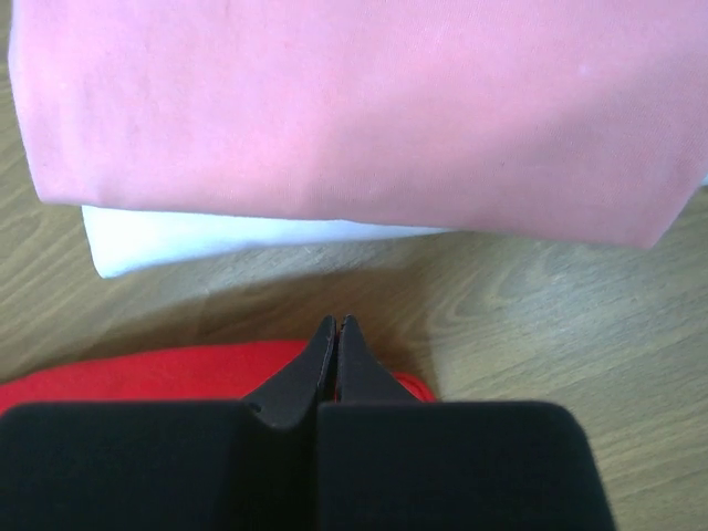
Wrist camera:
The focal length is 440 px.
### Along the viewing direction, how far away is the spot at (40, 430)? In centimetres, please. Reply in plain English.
The camera sees the spot at (40, 430) at a depth of 3.3 centimetres.

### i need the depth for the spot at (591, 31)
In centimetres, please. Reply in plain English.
The camera sees the spot at (591, 31) at a depth of 10.5 centimetres.

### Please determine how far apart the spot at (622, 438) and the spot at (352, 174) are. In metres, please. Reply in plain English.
A string stretched from the spot at (622, 438) to the spot at (352, 174) would measure 0.190 metres.

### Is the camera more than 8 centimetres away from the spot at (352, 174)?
yep

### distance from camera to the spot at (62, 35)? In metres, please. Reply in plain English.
The camera sees the spot at (62, 35) at a depth of 0.138 metres.

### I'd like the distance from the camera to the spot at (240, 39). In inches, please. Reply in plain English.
Looking through the camera, the spot at (240, 39) is about 5.0 inches away.

